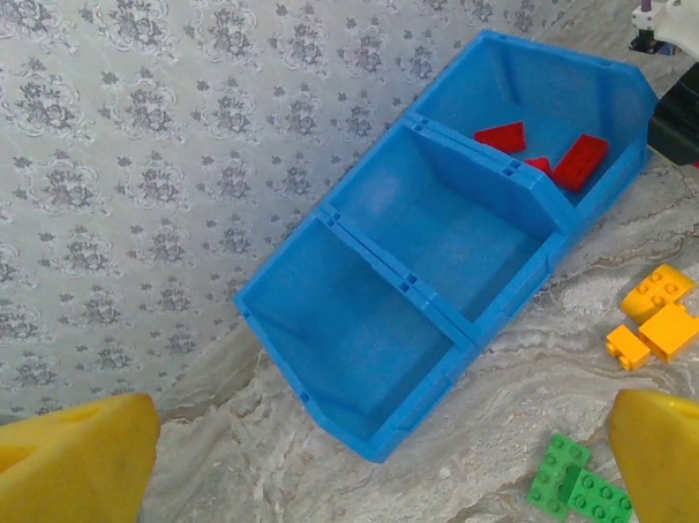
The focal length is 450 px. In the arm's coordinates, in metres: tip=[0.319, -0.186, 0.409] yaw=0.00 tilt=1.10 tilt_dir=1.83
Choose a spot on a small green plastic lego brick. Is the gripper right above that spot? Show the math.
Small green plastic lego brick: at (565, 453)
Where the gripper would land: (584, 520)
Error right in the picture ≈ -0.002 m
Error up in the picture ≈ 0.050 m
Picture right, in the arm's axes = (cos(yaw), sin(yaw)) = (cos(0.00), sin(0.00)) = (1.000, 0.000)
Picture up, in the arm's axes = (-sin(yaw), cos(yaw)) = (0.000, 1.000)
Move = error right × picture right + error up × picture up = -0.002 × (1.000, 0.000) + 0.050 × (0.000, 1.000) = (-0.002, 0.050) m
Target = tip + move = (0.319, -0.186) + (-0.002, 0.050) = (0.317, -0.136) m
Distance to move = √((-0.002)² + 0.050²) = 0.050 m
Lined up (within 0.02 m)? 0.050 ≥ 0.02, so no
